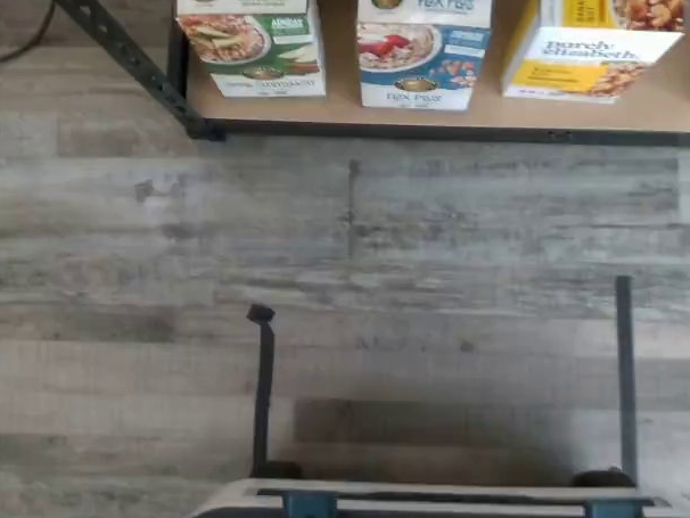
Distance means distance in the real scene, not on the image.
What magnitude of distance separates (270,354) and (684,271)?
54.1cm

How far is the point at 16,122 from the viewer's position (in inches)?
37.77

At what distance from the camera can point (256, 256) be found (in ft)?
2.99

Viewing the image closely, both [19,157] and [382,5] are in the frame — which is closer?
[382,5]

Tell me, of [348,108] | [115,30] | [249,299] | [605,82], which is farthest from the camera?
[249,299]

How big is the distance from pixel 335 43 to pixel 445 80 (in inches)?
6.97

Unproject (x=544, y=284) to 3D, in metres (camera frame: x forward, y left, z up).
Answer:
(0.881, -0.257, -0.032)

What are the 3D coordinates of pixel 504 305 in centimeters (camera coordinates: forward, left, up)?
(88.1, -20.6, -6.0)

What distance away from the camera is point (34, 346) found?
36.37 inches

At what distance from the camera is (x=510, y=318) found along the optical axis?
34.62 inches

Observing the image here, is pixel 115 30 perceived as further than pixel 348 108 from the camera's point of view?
No

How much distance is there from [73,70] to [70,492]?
56.7 centimetres

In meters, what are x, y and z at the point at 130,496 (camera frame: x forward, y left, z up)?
(0.893, 0.277, -0.307)

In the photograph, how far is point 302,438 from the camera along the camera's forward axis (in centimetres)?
88.6

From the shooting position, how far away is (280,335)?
2.954ft

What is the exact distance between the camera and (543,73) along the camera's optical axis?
744 mm

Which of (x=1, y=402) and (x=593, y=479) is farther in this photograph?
(x=1, y=402)

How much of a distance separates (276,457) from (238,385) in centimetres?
10.4

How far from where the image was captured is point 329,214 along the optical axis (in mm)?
910

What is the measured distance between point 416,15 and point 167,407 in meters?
0.58

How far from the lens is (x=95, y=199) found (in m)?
0.94

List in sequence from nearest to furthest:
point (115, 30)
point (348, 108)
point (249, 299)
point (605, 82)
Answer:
point (115, 30) → point (605, 82) → point (348, 108) → point (249, 299)

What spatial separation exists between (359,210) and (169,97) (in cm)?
28.1
